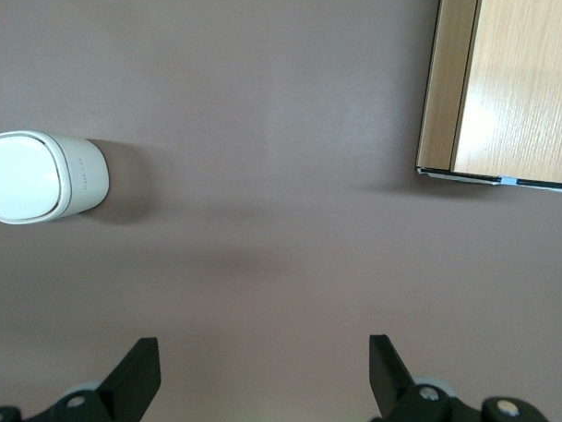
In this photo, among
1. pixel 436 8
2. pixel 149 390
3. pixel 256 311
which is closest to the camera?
pixel 149 390

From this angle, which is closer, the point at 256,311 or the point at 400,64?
the point at 400,64

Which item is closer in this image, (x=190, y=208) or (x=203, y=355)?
(x=190, y=208)

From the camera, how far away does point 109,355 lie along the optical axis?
686 millimetres

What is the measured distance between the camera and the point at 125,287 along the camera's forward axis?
66.0 centimetres

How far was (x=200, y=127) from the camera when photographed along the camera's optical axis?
600 mm

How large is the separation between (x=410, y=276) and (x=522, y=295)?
0.665 feet

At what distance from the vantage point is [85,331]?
68.2cm

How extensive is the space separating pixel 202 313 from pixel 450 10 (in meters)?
0.639

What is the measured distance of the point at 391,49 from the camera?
1.828 ft

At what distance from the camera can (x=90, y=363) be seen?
27.27 inches

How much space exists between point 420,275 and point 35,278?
70.5 centimetres

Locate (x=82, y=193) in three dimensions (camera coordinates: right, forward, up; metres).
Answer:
(-0.305, 0.552, 0.027)

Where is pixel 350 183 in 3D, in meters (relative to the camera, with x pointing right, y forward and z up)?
(0.117, 0.599, 0.047)

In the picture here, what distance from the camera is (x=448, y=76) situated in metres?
0.498

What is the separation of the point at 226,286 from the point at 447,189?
1.375 ft

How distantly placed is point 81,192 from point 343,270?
44.3cm

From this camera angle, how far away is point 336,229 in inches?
24.17

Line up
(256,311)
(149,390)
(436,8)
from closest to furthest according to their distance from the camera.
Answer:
1. (149,390)
2. (436,8)
3. (256,311)

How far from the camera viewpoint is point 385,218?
605 millimetres

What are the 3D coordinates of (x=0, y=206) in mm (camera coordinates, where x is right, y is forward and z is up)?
(-398, 510, 7)

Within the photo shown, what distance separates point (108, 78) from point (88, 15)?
10.1cm
